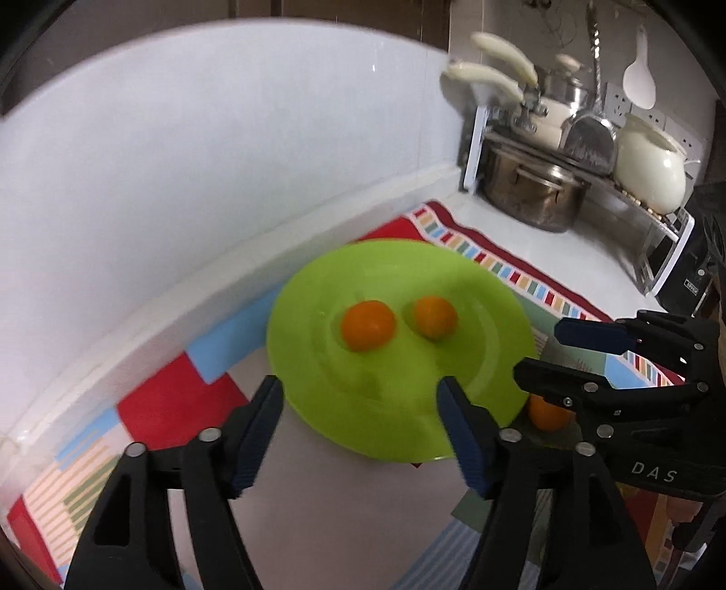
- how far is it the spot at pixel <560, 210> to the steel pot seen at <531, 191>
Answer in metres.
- ~0.064 metres
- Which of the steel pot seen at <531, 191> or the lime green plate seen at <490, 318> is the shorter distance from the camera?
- the lime green plate
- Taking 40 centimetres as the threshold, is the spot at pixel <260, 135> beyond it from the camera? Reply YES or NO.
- NO
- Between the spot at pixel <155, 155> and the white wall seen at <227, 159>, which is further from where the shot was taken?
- the white wall seen at <227, 159>
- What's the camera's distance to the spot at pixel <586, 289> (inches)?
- ~11.2 inches
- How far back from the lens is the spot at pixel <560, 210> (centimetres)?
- ~34.5 centimetres
